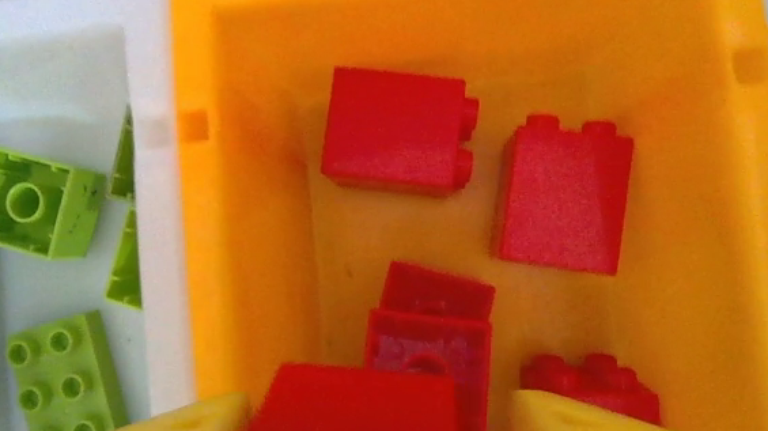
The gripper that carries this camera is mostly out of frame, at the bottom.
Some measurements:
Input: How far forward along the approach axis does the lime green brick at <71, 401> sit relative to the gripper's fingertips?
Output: 6.6 cm
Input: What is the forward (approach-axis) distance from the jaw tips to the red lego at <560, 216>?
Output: 6.4 cm
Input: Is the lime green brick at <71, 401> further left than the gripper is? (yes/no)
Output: yes
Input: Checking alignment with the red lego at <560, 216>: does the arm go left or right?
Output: right
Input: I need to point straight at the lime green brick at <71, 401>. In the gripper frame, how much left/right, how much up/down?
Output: 10.4 cm left, then 6.3 cm down
